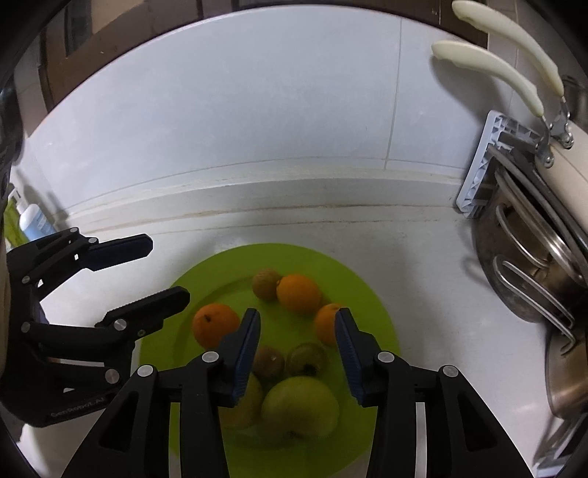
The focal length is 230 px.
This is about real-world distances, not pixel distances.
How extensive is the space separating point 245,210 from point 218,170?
65 millimetres

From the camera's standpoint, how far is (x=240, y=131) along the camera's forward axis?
22.0 centimetres

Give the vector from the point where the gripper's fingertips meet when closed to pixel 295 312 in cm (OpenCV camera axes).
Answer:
(-0.3, 1.2, 5.1)

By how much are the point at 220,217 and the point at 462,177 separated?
0.35 metres

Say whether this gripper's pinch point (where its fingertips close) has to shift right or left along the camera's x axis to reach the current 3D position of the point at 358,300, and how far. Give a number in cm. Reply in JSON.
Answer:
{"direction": "right", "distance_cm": 5.1}

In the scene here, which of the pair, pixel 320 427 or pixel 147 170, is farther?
pixel 147 170

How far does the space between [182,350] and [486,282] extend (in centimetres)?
33.7

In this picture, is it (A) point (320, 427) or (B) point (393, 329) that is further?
(B) point (393, 329)

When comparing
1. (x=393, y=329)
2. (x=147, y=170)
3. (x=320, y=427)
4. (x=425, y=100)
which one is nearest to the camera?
(x=320, y=427)

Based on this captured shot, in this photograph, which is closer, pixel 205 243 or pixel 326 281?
pixel 326 281

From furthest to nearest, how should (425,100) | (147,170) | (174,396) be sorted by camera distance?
(147,170)
(425,100)
(174,396)

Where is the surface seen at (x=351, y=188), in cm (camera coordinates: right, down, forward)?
(6.7, -8.0, 26.8)

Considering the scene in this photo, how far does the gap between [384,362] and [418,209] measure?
271 mm

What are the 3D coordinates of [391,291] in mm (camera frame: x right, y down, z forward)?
(92, 38, 208)

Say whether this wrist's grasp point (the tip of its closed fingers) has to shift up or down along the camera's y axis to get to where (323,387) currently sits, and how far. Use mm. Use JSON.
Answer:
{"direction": "down", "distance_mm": 46}

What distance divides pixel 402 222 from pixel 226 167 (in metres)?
0.23

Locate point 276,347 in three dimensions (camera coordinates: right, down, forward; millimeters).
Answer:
(-17, 78, 176)

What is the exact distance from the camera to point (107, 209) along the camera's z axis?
26.7 cm

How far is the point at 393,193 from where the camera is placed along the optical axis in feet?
0.89

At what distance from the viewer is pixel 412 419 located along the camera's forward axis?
45 mm

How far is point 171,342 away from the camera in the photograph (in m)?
0.17

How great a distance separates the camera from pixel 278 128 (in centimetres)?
22.1

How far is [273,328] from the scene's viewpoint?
186mm

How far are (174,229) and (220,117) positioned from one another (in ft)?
0.53

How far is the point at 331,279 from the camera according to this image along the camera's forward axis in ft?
0.66

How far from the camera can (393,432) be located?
0.138ft

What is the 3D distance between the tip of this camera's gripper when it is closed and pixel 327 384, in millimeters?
70
